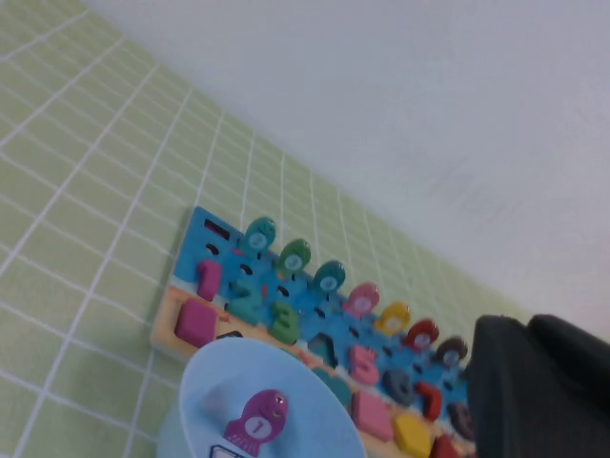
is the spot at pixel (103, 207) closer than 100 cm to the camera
Yes.

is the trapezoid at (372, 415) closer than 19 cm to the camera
No.

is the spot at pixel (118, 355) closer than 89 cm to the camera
Yes.

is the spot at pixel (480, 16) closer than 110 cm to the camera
Yes.

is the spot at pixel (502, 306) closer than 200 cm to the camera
Yes.

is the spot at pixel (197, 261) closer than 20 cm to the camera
No.

